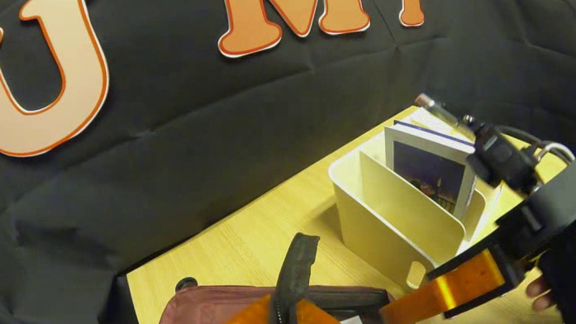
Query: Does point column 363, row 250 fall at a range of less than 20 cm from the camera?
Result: No
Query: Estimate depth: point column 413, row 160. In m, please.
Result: 0.398 m
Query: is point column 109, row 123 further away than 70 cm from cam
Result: No
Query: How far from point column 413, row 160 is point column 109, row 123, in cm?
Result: 48.4 cm
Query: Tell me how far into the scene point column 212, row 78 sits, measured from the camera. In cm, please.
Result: 39.9 cm
